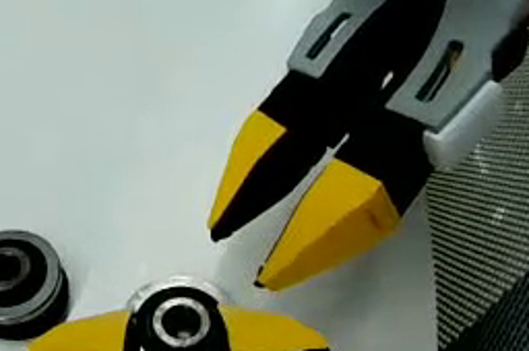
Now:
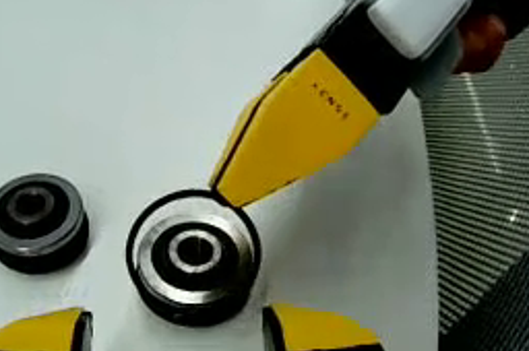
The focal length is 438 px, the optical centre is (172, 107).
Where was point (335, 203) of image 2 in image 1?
hidden
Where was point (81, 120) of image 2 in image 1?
[59, 162]
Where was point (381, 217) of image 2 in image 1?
[375, 268]
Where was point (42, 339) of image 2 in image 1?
on the gripper
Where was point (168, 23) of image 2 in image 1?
[150, 48]
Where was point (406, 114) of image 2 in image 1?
hidden
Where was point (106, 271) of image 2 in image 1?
hidden
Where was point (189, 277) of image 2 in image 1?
out of view
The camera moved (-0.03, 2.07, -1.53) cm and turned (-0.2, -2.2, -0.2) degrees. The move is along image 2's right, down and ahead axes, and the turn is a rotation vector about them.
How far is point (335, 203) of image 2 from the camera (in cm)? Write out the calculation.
In image 1: hidden, so can't triangulate
Depth ≈ 19.5 cm
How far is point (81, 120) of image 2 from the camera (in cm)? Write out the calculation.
In image 1: (59, 162)
Lens distortion: small
Corrected for the turn = (59, 162) rotated by (0.2, 2.2, 0.2) degrees = (77, 160)
Parallax in y = 160 - 120 = 40 px
Pixels from centre = 160 - 107 = 53 px
Depth = (focal length · move down - pixels from centre · move ahead) / parallax = (438 · 2.07 - 53 · (-1.53)) / 40 = (906.66 - (-81.09)) / 40 = 987.75 / 40 = 24.7 cm
